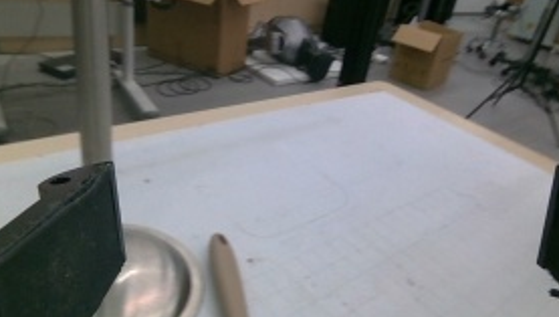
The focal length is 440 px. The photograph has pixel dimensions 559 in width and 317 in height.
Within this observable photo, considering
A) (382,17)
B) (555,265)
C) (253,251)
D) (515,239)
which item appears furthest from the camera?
(382,17)

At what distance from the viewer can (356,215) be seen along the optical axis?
47.6 centimetres

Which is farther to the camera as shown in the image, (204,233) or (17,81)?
(17,81)

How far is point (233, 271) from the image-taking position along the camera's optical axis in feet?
1.176

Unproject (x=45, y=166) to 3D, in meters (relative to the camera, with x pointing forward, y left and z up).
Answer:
(0.463, 0.247, -0.008)

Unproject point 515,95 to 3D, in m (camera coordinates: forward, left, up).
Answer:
(3.340, -1.828, 0.485)

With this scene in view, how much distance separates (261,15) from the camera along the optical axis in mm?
3311

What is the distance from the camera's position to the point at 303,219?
1.493ft

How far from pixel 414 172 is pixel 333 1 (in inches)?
126.99

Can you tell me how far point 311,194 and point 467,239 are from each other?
17.5cm

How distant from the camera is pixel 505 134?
101.88 inches

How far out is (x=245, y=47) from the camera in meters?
2.730

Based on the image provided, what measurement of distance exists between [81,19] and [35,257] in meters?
0.200

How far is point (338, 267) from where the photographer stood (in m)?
0.398

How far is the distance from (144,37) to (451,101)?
6.751 feet

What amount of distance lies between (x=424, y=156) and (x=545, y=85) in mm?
3395

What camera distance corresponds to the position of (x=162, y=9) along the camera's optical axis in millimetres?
2515

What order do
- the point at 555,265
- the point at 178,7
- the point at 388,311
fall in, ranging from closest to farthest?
the point at 555,265 → the point at 388,311 → the point at 178,7

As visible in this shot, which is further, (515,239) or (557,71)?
(557,71)

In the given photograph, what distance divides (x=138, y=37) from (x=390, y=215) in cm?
263.7

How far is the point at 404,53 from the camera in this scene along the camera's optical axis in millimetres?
3026

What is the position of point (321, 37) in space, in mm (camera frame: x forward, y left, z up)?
(3670, -358, 1020)

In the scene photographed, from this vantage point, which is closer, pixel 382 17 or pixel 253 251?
pixel 253 251
